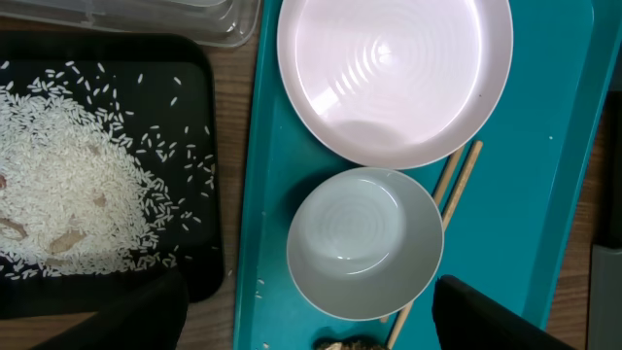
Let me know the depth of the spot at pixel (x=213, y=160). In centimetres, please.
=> about 25.2 cm
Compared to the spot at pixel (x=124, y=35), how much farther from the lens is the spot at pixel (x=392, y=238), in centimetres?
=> about 7.6 cm
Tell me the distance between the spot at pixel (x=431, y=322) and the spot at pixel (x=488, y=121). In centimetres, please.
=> about 19.8 cm
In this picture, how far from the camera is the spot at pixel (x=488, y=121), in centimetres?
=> about 27.8 cm
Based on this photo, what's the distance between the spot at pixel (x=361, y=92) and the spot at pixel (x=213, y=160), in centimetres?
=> about 13.1 cm
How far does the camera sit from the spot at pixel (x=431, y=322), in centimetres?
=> about 30.7 cm
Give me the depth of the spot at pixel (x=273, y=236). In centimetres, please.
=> about 27.0 cm
